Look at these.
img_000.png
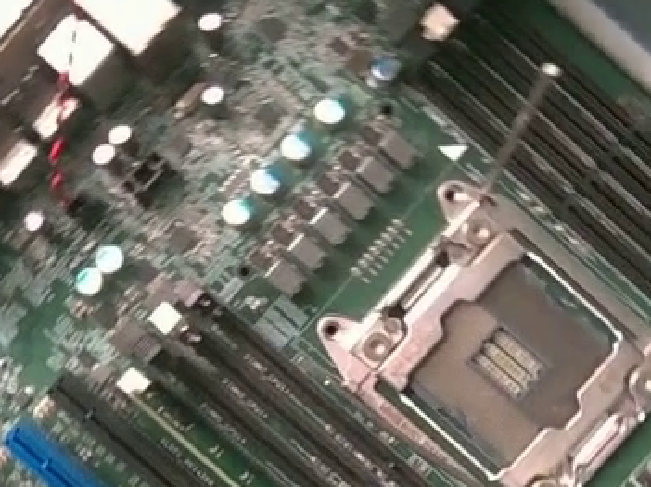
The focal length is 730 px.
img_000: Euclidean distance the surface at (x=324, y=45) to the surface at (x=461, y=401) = 11.9 centimetres
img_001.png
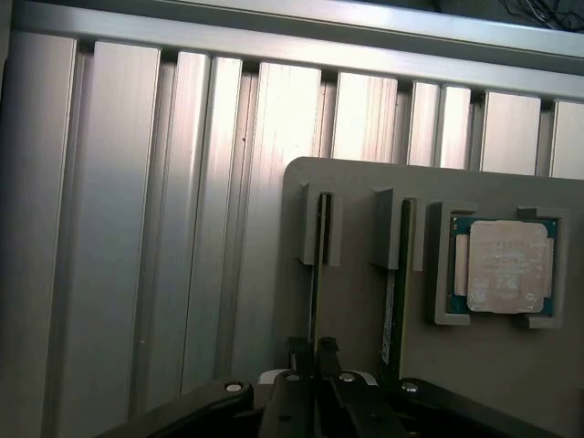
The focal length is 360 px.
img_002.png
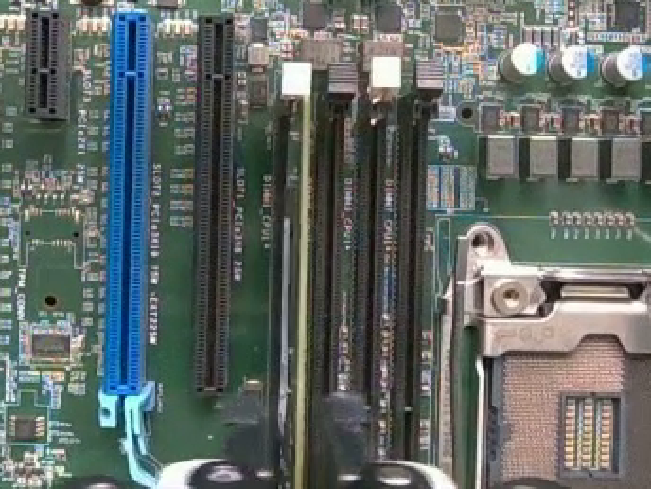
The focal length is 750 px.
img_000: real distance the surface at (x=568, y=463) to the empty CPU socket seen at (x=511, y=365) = 3.5 centimetres
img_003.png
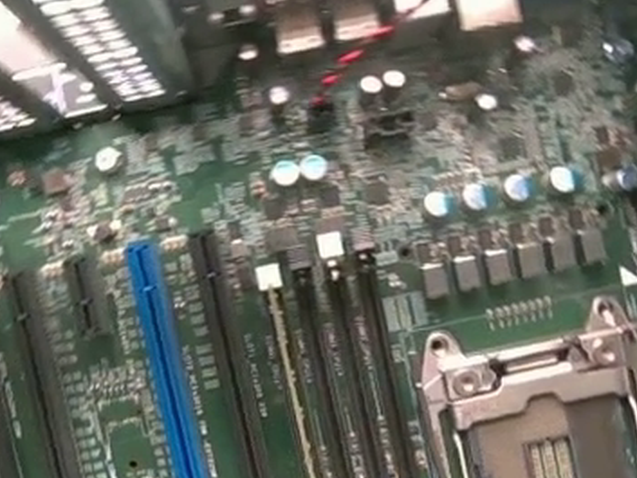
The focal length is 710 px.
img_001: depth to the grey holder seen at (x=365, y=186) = 17.5 centimetres
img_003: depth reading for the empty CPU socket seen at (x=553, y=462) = 23.1 centimetres
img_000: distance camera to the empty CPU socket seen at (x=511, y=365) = 22.8 centimetres
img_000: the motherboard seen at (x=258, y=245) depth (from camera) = 22.9 centimetres
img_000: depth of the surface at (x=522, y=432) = 22.4 centimetres
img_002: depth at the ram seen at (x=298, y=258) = 18.5 centimetres
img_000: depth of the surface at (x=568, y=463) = 22.4 centimetres
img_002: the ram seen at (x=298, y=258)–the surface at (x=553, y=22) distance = 8.9 centimetres
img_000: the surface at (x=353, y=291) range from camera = 22.9 centimetres
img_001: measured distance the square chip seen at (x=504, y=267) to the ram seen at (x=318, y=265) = 8.9 centimetres
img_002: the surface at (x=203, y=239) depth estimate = 18.1 centimetres
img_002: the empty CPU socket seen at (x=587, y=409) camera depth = 19.9 centimetres
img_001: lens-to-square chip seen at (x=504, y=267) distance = 16.6 centimetres
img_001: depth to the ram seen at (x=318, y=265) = 15.3 centimetres
